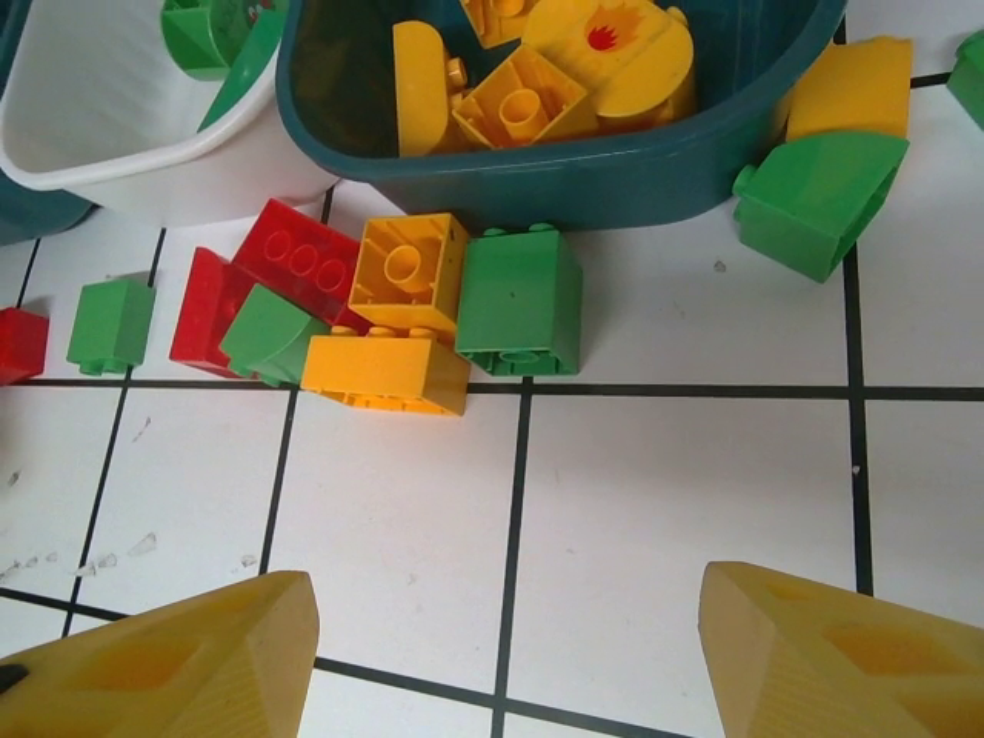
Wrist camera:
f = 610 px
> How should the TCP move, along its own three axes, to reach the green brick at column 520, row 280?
The move that takes the tool tip to the green brick at column 520, row 280, in its own frame, is 6 mm right, 15 mm up and 112 mm forward.
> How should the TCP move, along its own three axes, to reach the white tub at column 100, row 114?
The move that takes the tool tip to the white tub, in its own frame, is 196 mm left, 55 mm up and 254 mm forward.
